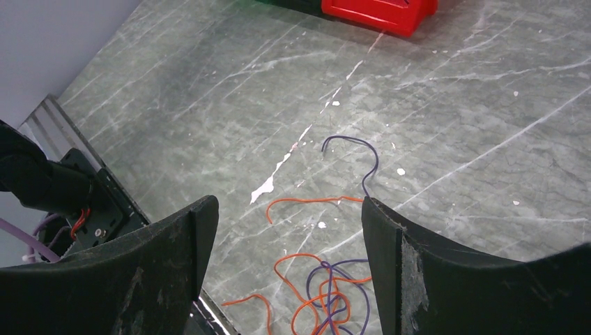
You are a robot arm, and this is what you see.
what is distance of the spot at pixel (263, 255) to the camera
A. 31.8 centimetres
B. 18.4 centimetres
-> A.
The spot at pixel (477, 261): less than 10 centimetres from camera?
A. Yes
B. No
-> A.
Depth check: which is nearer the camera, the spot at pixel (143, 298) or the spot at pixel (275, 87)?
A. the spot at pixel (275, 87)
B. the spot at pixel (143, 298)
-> B.
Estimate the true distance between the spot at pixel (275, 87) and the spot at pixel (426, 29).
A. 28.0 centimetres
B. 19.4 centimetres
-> B.
